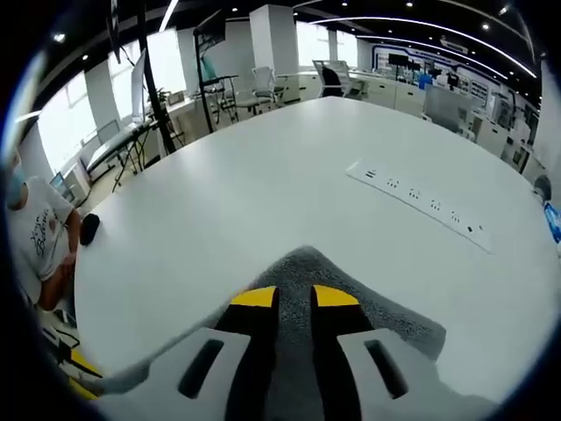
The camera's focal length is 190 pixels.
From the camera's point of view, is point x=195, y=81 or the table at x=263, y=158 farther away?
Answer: point x=195, y=81
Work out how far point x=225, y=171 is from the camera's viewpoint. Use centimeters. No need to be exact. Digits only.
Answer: 34
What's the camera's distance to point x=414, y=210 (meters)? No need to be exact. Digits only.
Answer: 0.23
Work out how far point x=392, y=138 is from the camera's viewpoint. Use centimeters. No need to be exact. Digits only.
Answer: 41
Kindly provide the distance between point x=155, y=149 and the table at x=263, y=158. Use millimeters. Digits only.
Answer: 2064
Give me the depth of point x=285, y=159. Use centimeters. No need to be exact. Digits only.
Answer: 35
